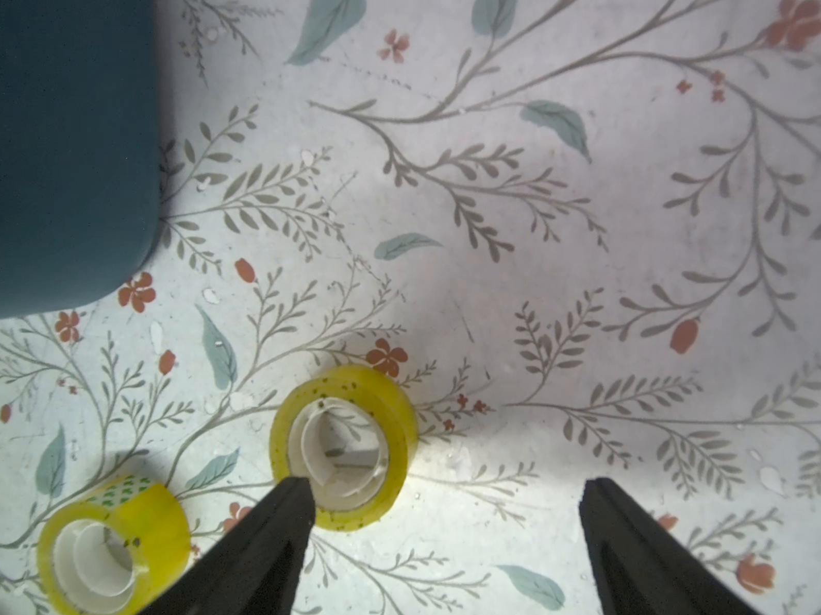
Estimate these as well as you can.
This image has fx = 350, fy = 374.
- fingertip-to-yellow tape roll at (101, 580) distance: 15.5 centimetres.
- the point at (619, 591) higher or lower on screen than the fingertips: Lower.
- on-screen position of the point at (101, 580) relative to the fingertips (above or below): Below.
